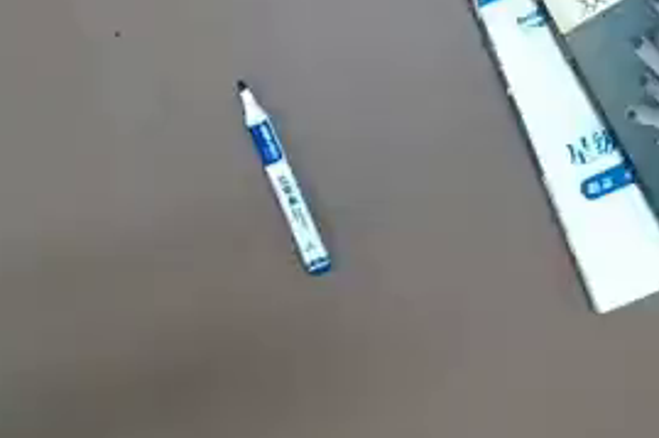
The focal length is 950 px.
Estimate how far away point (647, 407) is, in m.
0.651
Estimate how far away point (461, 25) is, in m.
0.629
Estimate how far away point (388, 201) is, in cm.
63.5
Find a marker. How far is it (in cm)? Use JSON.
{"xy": [278, 167], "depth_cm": 61.7}
